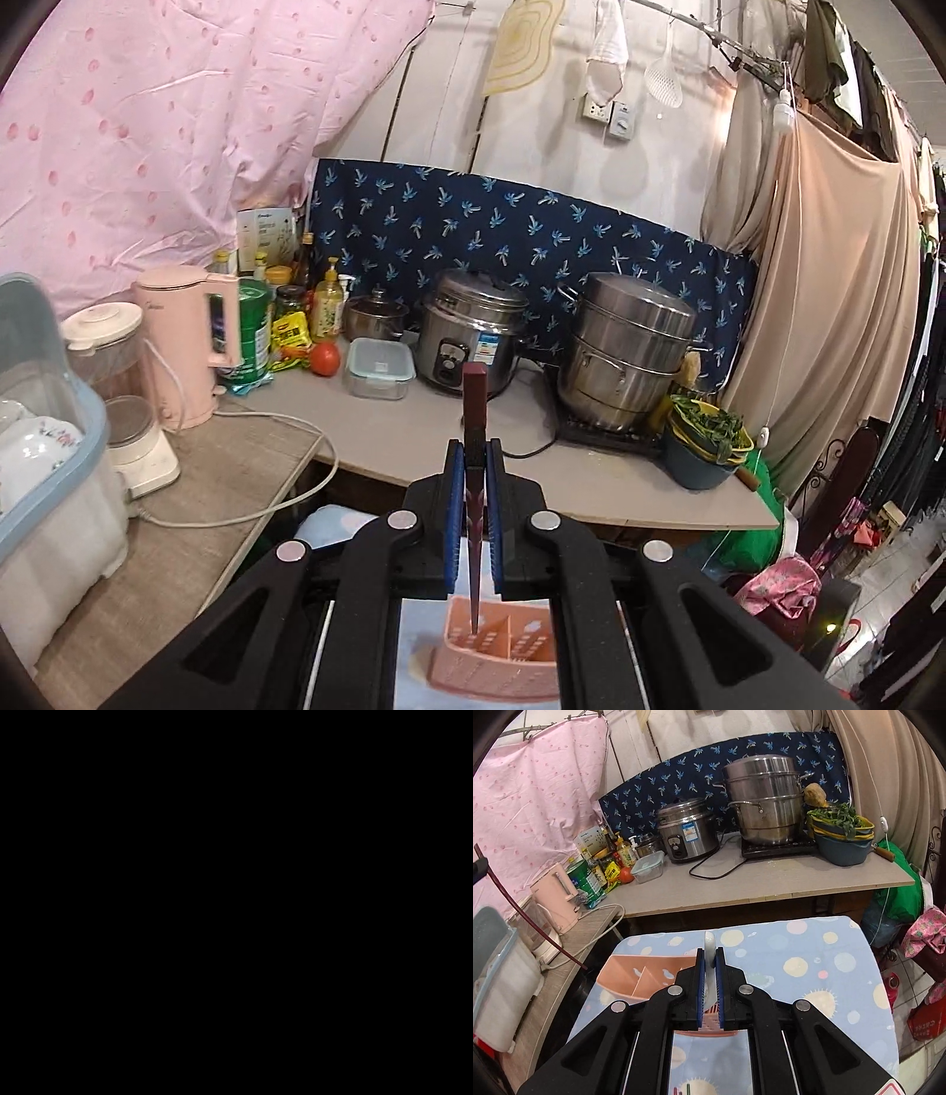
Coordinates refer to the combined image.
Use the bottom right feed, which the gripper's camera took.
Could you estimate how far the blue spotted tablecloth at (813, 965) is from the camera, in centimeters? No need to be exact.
30 cm.

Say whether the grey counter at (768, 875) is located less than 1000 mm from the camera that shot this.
Yep.

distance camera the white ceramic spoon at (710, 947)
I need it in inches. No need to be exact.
5 in.

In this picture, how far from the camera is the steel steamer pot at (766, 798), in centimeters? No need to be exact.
48 cm.

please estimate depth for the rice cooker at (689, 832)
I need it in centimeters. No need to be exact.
68 cm.

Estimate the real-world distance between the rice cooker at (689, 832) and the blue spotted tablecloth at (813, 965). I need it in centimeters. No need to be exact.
63 cm.

